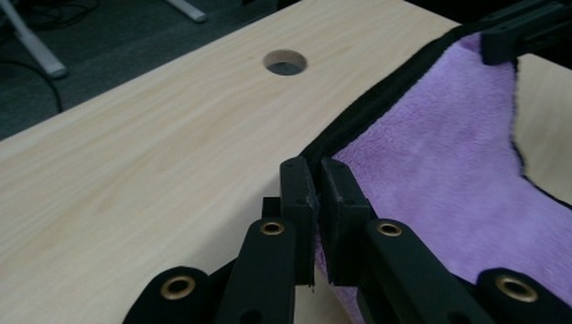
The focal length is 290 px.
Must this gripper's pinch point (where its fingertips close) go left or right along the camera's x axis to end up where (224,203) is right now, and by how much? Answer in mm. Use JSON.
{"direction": "left", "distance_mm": 56}

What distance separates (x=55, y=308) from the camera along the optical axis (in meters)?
0.174

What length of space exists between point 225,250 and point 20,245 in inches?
5.36

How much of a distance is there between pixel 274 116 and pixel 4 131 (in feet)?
4.584

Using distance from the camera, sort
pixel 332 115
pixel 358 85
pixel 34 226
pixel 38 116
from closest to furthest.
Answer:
pixel 34 226
pixel 332 115
pixel 358 85
pixel 38 116

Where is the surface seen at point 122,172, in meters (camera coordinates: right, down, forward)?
(-0.131, 0.008, 0.233)

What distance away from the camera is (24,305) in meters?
0.174

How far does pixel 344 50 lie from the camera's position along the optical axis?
35.2 centimetres

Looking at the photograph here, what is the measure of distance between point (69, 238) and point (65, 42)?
176.2 cm

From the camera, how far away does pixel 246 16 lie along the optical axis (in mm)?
1749

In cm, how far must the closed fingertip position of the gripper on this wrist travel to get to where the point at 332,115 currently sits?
18.3

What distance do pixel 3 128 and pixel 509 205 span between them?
1.595 metres

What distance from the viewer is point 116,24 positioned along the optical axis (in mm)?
1615

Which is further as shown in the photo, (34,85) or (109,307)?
(34,85)

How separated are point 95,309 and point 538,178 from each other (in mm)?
353

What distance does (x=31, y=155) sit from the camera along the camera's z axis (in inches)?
9.33

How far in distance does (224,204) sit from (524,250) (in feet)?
0.713

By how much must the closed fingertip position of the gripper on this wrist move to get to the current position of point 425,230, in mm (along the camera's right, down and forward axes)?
(86, 39, 87)

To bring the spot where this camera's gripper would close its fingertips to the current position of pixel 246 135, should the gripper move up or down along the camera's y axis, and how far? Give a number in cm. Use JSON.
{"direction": "up", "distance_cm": 3.1}

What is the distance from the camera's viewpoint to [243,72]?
316mm

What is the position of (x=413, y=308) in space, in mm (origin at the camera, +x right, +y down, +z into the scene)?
(22, 25, 50)

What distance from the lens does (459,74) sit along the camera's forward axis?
0.183 m

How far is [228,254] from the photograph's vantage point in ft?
0.652

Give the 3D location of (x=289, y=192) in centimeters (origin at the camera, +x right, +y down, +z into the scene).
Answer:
(0.1, 0.9, 8.3)

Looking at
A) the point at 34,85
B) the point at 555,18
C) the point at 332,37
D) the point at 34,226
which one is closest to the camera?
the point at 555,18

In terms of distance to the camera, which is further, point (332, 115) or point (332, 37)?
point (332, 37)

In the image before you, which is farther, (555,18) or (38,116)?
(38,116)
